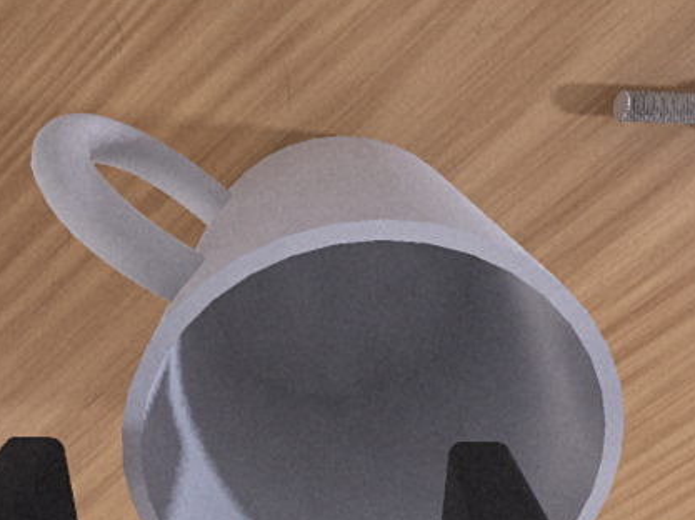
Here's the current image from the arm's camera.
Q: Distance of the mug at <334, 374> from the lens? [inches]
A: The depth is 7.6 in.
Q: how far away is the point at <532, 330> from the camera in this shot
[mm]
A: I'd say 135 mm.
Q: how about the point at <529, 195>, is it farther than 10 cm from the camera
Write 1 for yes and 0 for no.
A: 1
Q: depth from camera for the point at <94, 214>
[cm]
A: Roughly 9.8 cm from the viewpoint.
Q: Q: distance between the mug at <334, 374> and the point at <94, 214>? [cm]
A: About 10.9 cm, straight-line.
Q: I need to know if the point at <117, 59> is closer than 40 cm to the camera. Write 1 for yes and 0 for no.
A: 1
